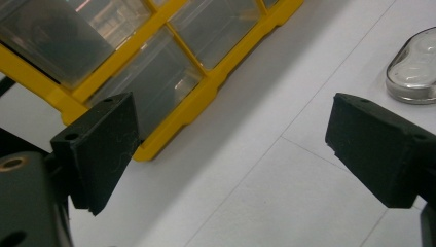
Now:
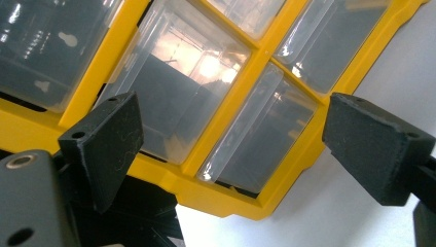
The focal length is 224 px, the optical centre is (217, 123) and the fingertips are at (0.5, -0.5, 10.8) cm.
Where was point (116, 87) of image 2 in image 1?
out of view
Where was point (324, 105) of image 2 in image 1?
[208, 77]
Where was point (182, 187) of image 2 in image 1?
[68, 106]
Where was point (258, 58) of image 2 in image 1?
[155, 18]
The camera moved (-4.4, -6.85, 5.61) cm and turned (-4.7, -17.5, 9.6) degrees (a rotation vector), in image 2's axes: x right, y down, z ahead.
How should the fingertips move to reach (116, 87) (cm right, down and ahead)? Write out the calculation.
Match in image 1: out of view, so can't triangulate
Depth by eye ≈ 14.4 cm
Right of the camera = (x - centre x) · depth / focal length = (116 - 217) · 14.4 / 224 = -6.5 cm
Down from the camera = (y - centre y) · depth / focal length = (87 - 123) · 14.4 / 224 = -2.3 cm
Offset = (right, down, depth) - fingertips = (-6.5, -2.3, 14.4) - (0.5, -0.5, 10.8) = (-7.0, -1.8, 3.6) cm
Between the fingers? no
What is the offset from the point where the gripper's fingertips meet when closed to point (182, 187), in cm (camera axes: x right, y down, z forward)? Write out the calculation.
Match in image 1: (68, 106)
Lens distortion: small
With the camera's turn undone = (68, 106) rotated by (4.7, 17.5, -9.6) degrees = (149, 108)
Disparity in y = 108 - 187 = -79 px
Pixels from centre = 108 - 123 = -15 px
Depth = (focal length · move down - pixels from centre · move ahead) / disparity = (224 · (-6.85) - (-15) · 5.61) / (-79) = (-1534.4 - (-84.15)) / (-79) = -1450.25 / (-79) = 18.4 cm
Right of the camera = (x - centre x) · depth / focal length = (182 - 217) · 18.4 / 224 = -2.9 cm
Down from the camera = (y - centre y) · depth / focal length = (187 - 123) · 18.4 / 224 = 5.3 cm
Offset = (right, down, depth) - fingertips = (-2.9, 5.3, 18.4) - (0.5, -0.5, 10.8) = (-3.4, 5.8, 7.6) cm
Between the fingers? no
